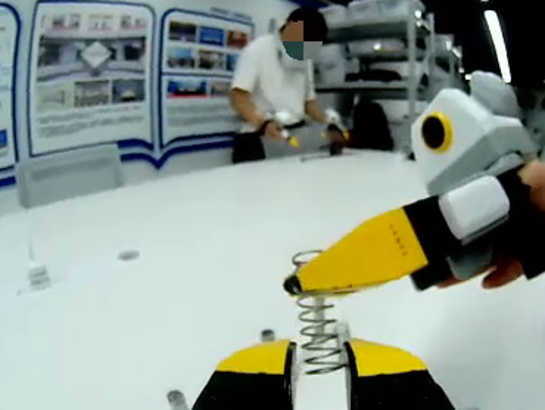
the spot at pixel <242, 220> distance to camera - 676 millimeters
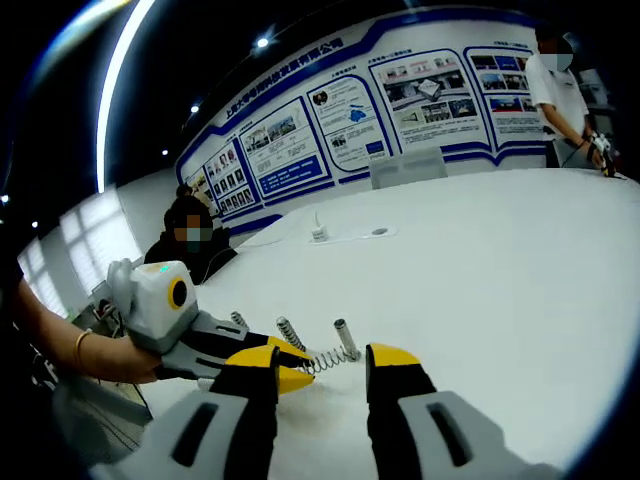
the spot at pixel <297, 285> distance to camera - 416 millimeters
